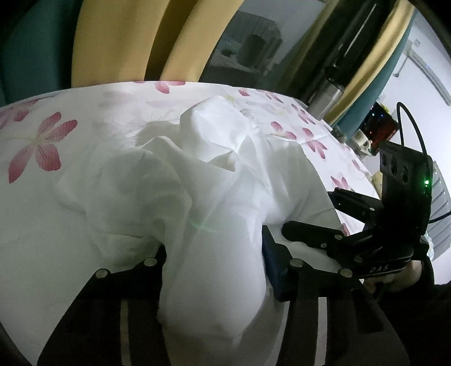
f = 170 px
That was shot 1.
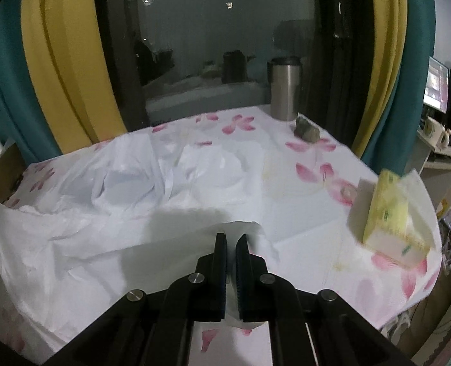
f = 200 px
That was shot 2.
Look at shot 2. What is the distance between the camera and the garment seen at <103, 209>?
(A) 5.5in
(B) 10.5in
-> (B)
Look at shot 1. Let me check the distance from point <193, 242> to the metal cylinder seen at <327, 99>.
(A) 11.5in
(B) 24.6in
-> (B)
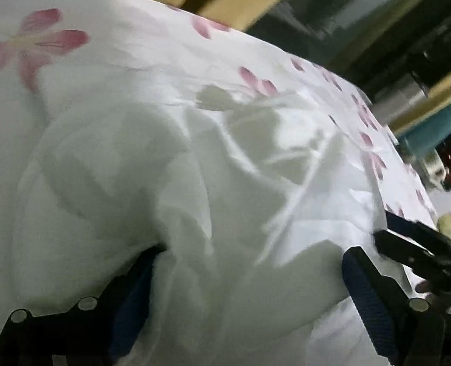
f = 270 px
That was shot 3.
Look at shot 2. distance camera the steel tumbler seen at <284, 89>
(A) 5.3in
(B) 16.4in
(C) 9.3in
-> (B)
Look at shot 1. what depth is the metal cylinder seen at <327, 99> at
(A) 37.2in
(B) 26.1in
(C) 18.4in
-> (C)
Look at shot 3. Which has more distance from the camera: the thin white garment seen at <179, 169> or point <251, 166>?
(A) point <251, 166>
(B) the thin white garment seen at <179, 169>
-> (A)
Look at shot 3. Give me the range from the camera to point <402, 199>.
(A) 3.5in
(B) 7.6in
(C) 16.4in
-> (C)
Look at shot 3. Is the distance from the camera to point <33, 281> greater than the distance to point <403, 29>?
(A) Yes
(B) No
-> (B)
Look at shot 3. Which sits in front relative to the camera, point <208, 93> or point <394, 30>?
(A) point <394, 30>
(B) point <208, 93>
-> (B)
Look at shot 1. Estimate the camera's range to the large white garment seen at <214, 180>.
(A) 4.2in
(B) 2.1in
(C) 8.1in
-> (A)
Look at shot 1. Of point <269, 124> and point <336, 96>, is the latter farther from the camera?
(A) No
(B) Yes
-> (B)
